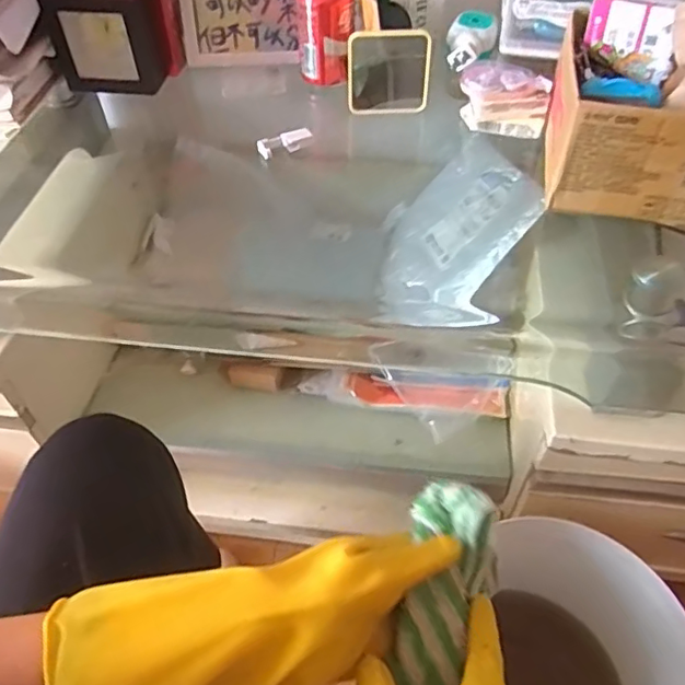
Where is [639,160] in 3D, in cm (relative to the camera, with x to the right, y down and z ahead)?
(24.9, -15.3, 51.8)

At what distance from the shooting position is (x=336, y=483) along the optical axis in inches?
32.09

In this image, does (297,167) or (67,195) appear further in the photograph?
(297,167)

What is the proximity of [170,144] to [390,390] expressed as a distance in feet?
1.584

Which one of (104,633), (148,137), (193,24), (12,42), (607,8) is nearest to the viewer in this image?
(104,633)

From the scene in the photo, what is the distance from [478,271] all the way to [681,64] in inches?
12.09

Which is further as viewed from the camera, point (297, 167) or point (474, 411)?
point (297, 167)

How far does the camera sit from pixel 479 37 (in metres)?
0.656

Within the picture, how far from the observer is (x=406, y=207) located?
92.5 centimetres

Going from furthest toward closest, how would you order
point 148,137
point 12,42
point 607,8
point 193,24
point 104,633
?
point 148,137 > point 193,24 > point 12,42 > point 607,8 > point 104,633

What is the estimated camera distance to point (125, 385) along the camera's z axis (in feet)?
2.834

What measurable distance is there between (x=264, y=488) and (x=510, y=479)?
0.320 m

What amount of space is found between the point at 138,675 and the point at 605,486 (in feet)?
1.652

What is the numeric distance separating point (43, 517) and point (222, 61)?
574 mm

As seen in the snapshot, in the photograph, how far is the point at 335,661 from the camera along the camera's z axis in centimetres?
33.7

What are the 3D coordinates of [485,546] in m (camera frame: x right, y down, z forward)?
(0.090, 0.129, 0.390)

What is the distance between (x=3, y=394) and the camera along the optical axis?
0.673 meters

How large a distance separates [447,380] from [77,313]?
1.526 feet

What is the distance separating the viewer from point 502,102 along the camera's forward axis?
24.91 inches

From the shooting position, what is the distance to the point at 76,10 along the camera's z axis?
0.670m

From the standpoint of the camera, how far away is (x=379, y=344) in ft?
2.616

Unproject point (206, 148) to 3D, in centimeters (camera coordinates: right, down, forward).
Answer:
(-20.3, -28.9, 91.9)

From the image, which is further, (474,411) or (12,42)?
(474,411)
